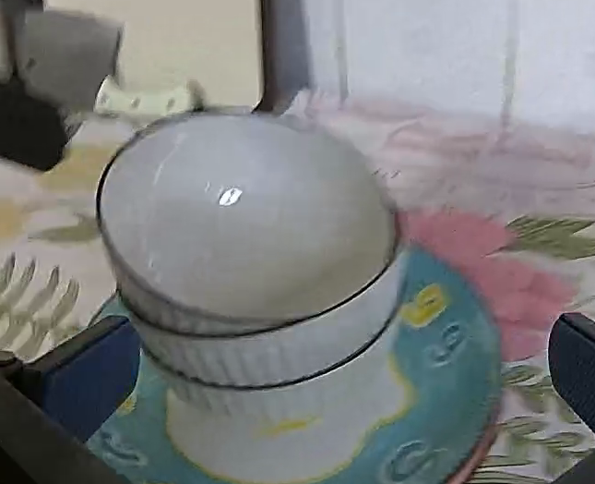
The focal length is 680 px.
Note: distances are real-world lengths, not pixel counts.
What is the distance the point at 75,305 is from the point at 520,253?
28.5 centimetres

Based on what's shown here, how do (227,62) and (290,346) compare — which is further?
(227,62)

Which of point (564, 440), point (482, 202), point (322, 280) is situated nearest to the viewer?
point (322, 280)

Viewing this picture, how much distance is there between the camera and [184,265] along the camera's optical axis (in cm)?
27.3

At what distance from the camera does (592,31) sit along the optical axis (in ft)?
1.56

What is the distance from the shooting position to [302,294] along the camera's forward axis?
0.889ft

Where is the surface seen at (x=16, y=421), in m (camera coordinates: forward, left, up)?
(0.079, 0.035, -0.023)

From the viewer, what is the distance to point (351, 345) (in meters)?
0.25

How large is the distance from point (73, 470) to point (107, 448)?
0.756ft

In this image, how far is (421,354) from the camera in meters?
0.33

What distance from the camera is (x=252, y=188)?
309 millimetres

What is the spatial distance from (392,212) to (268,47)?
0.33 meters

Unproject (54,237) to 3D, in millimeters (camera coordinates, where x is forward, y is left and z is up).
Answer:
(484, 179, 0)

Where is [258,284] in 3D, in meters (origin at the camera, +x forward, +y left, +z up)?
(0.279, 0.016, -0.018)

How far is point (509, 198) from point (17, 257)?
356 millimetres

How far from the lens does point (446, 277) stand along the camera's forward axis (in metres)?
0.34

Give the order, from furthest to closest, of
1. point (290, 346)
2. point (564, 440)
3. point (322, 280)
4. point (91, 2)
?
point (91, 2) → point (564, 440) → point (322, 280) → point (290, 346)

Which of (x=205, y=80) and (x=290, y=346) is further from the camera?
(x=205, y=80)

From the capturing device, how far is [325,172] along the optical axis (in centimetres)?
30.4

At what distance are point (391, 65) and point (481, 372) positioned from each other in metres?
0.35

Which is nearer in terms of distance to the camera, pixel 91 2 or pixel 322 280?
pixel 322 280

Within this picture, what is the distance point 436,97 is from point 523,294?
24.3 centimetres

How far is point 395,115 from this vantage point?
1.908ft
